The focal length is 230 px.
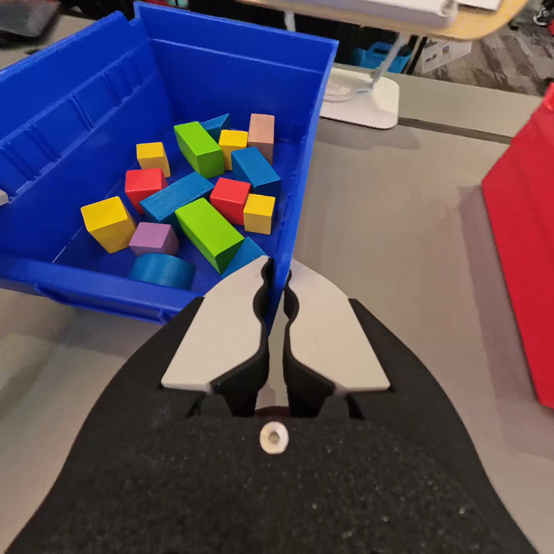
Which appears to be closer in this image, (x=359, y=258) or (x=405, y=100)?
(x=359, y=258)

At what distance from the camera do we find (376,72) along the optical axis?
37.7 centimetres

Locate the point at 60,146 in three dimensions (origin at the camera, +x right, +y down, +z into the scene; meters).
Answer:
(-0.177, -0.107, 0.190)

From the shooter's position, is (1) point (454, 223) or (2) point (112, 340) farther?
(1) point (454, 223)

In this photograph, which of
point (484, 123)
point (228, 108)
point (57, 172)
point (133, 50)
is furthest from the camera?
point (484, 123)

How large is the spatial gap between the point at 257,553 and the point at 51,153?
0.270 m

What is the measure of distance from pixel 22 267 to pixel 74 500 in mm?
156

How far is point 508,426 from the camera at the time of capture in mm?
176

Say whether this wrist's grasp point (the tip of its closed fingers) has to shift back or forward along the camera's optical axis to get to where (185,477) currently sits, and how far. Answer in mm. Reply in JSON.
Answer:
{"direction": "back", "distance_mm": 100}

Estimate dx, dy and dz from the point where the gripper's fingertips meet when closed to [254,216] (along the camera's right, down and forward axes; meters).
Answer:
(-0.020, -0.044, 0.066)

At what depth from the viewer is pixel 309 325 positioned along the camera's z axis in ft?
0.270

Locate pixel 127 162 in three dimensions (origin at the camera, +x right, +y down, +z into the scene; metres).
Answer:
(-0.163, -0.126, 0.254)

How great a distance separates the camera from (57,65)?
17.7 cm

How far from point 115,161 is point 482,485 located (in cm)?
32.5

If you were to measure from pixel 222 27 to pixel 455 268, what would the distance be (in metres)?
0.347

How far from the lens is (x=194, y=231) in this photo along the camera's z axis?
0.188 m

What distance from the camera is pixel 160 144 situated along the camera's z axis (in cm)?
24.3

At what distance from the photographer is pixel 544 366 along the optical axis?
7.24 inches

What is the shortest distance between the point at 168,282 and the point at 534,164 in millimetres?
350

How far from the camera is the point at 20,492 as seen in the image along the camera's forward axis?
0.477ft

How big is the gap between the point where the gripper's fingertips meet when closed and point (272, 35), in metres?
0.253

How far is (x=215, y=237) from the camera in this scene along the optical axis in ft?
0.611

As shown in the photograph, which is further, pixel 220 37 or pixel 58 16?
pixel 58 16

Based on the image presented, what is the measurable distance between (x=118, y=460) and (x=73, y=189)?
24.3 centimetres

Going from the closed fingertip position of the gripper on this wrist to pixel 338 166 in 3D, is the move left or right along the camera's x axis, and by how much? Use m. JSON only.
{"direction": "right", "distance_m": 0.083}

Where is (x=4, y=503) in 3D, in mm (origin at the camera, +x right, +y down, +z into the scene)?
(-167, 139, 143)

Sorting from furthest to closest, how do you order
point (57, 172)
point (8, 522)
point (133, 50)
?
point (133, 50)
point (57, 172)
point (8, 522)
